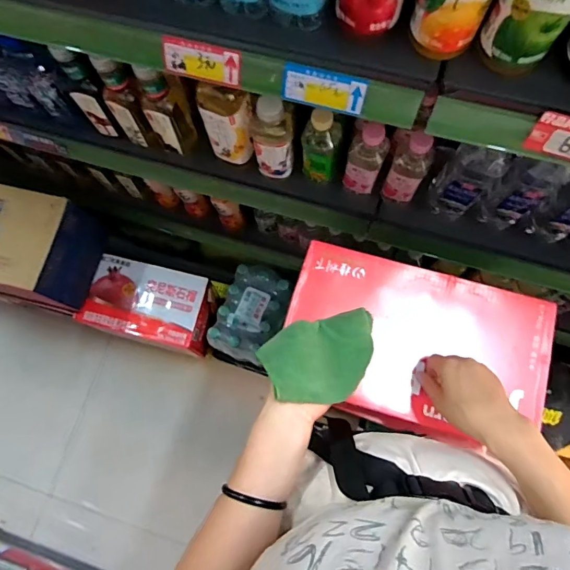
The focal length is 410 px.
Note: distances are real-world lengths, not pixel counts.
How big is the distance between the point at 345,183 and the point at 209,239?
577 millimetres

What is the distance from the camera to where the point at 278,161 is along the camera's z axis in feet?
2.308

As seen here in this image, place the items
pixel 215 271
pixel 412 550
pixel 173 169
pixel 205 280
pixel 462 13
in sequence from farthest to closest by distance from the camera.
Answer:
pixel 215 271, pixel 205 280, pixel 173 169, pixel 462 13, pixel 412 550

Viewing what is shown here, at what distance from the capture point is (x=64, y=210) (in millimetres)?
951

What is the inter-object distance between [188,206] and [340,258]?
1.952 feet

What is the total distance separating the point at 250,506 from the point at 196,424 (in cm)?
116.4

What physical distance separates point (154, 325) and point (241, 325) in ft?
0.851

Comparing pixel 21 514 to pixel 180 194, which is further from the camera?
pixel 21 514

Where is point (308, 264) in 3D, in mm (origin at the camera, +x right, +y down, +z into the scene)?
(35, -30, 605)

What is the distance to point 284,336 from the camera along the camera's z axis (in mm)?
515

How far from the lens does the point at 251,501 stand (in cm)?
41.5

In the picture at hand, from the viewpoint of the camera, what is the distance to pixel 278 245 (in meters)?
1.105

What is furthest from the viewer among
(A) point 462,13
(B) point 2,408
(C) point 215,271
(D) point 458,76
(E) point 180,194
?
(B) point 2,408

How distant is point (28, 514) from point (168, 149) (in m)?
1.332

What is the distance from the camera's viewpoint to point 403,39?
0.431m

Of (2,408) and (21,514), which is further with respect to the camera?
(2,408)

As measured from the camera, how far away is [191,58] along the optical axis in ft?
1.485

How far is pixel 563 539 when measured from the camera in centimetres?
27.1

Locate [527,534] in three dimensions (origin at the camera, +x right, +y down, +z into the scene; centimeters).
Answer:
(16.4, 16.8, 27.8)

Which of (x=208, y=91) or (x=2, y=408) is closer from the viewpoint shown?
(x=208, y=91)

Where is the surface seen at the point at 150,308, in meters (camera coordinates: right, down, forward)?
(-0.370, 0.064, 1.128)

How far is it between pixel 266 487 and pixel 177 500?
4.060 feet

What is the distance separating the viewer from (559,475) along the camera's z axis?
39.4 cm
